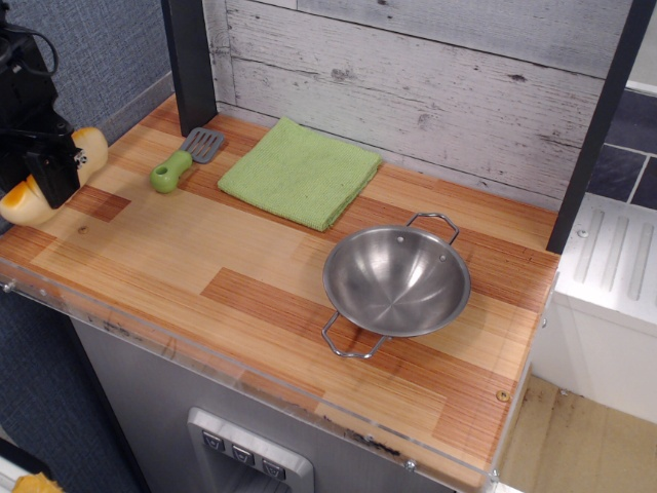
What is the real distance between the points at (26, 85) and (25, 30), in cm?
3.4
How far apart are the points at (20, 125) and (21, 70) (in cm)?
3.4
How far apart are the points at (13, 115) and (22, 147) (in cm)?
2.6
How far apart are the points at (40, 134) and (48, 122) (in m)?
0.01
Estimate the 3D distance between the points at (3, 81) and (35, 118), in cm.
2.8
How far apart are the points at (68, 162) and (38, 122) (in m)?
0.03
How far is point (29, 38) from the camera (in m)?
0.39
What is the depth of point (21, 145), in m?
0.41
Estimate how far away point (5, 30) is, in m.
0.39
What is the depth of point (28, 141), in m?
0.41
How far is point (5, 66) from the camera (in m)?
0.38
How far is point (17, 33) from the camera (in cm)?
38.5
